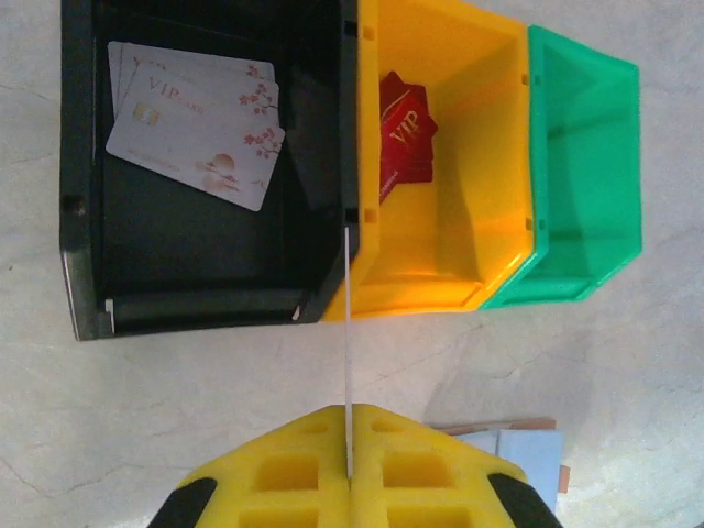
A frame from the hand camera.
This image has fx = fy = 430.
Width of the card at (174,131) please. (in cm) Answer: 5.2
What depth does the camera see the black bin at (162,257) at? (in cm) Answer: 23.4
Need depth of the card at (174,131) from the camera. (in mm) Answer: 234
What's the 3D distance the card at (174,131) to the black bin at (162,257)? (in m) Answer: 0.069
